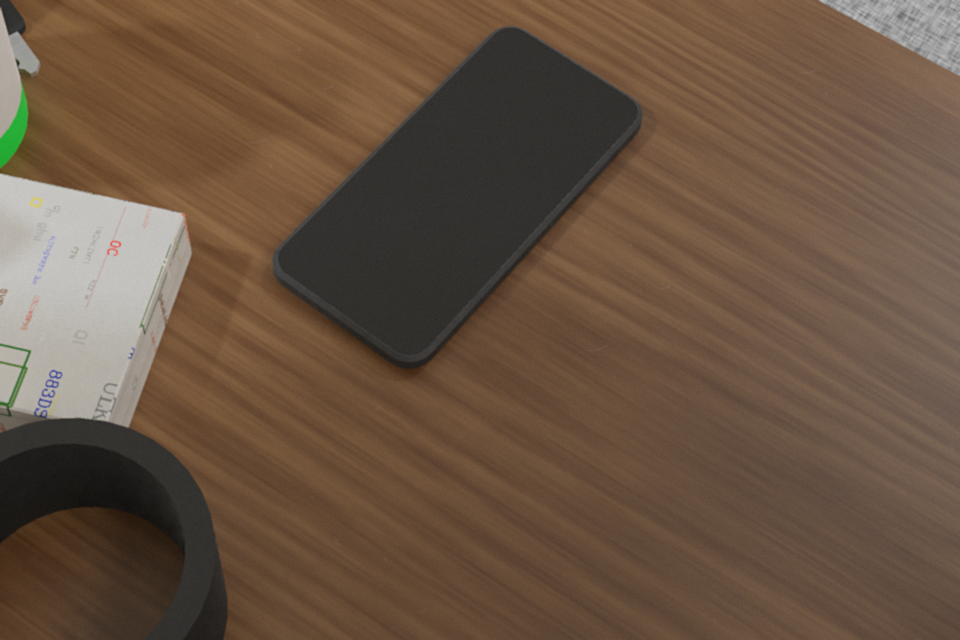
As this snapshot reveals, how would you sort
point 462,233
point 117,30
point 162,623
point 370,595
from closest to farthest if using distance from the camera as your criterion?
point 162,623 → point 370,595 → point 462,233 → point 117,30

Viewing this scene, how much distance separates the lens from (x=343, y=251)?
675 mm

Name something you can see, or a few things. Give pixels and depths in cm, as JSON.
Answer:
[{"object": "phone", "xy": [457, 196], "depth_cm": 68.9}]

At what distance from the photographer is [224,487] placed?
0.637 metres

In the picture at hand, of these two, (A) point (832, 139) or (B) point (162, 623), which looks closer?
(B) point (162, 623)

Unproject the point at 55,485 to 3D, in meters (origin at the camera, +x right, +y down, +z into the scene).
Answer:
(-0.138, 0.054, 0.613)

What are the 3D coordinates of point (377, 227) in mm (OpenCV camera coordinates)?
(-37, -33, 681)

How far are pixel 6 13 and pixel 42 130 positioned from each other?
0.056 m

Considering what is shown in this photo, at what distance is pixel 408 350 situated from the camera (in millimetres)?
656

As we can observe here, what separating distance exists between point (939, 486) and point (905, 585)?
1.56 inches

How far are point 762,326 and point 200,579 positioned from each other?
0.227 m

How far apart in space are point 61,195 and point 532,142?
0.565ft

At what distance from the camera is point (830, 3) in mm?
1636

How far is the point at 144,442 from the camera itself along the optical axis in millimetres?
591

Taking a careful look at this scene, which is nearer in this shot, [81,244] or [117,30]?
[81,244]

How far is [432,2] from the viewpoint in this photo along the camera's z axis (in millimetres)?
744

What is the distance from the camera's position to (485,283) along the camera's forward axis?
2.201ft

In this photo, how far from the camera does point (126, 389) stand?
2.073 feet
